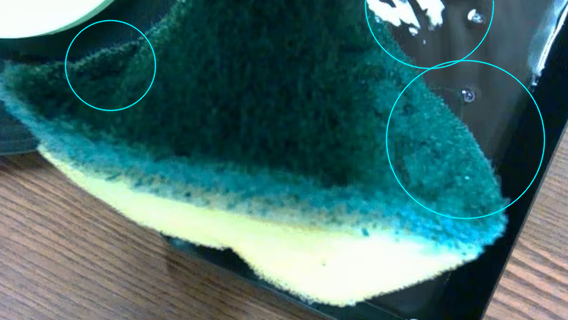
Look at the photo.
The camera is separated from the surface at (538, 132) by 20.9 cm.
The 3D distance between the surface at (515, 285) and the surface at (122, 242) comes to 25.9 cm.
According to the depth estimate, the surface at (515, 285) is 23.9 cm from the camera.
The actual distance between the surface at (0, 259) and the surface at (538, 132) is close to 35.4 cm.
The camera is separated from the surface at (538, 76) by 22.7 cm.
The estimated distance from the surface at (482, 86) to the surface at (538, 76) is 3.2 cm.
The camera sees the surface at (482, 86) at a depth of 23.1 cm.
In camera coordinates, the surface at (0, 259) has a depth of 24.9 cm.
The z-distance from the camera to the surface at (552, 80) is 21.4 cm.
